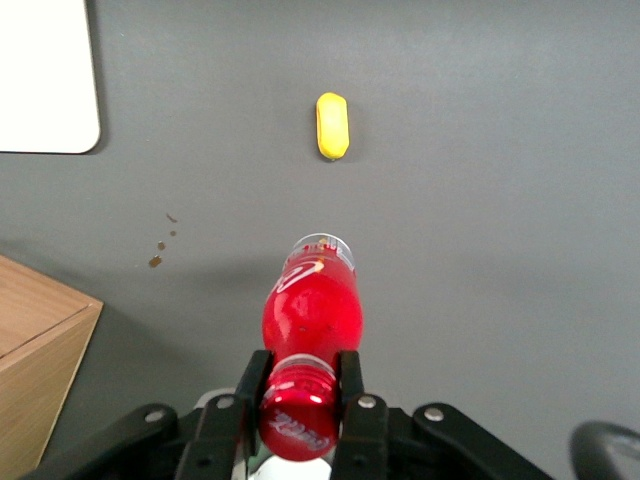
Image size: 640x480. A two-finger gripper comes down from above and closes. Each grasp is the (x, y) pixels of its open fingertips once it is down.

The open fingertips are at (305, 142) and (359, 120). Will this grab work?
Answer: Yes

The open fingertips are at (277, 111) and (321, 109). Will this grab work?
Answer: No

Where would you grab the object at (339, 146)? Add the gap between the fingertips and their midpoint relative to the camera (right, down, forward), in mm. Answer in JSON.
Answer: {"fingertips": [[310, 126], [354, 126]], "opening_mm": 59, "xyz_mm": [11, -154, 522]}

